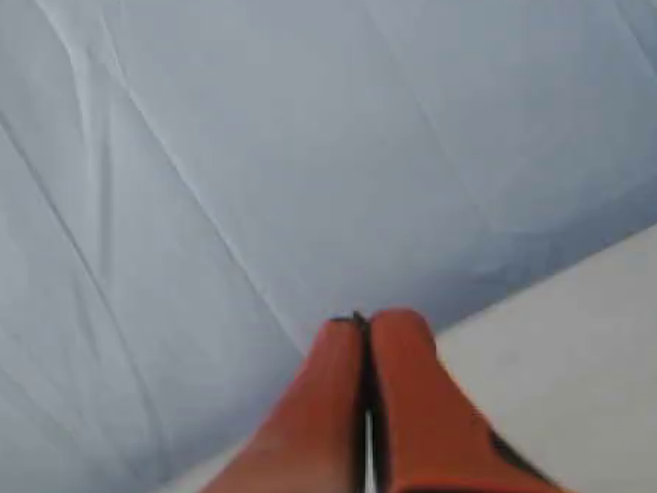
Out of point (360, 333) and point (408, 47), the one further from the camera is point (408, 47).
Along the camera's viewing axis, point (561, 139) is 71 cm out.
Depth comparison of point (245, 305) and point (476, 364): the farther is point (245, 305).
In this image, the depth of point (557, 149) is roughly 72 cm.
